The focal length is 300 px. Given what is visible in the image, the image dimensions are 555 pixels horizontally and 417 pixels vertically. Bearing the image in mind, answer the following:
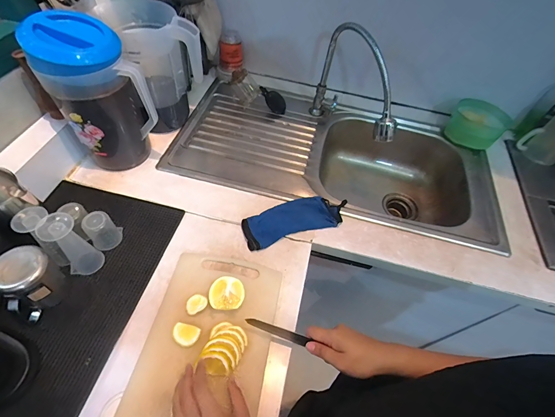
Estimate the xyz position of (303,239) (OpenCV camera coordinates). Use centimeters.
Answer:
(5.6, 6.9, 65.0)

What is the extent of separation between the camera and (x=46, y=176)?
2.105 feet

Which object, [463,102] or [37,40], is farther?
[463,102]

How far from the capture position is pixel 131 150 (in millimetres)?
709

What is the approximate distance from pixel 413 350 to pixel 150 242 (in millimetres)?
512

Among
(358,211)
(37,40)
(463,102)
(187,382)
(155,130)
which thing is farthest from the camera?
(463,102)

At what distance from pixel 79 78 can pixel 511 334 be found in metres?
1.200

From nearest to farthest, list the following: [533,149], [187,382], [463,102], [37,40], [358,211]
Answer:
1. [187,382]
2. [37,40]
3. [358,211]
4. [533,149]
5. [463,102]

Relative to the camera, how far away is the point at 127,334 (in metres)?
0.521

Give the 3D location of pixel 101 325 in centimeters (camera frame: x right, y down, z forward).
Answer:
(-31.3, 20.7, 52.6)

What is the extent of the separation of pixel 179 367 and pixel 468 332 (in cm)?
84.7

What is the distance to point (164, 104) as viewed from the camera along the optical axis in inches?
30.14

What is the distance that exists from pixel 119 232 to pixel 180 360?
292 mm

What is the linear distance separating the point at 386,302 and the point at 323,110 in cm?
60.0

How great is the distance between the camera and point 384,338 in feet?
3.421

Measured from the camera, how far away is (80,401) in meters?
0.456

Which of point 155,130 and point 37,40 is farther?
point 155,130

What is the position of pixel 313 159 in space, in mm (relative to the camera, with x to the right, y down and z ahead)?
(96, -132, 793)

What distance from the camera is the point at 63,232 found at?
1.575ft

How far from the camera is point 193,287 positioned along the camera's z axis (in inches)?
22.09

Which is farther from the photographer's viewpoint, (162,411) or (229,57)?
(229,57)

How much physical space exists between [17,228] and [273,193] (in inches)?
18.73

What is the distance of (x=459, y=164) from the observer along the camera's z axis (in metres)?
0.875
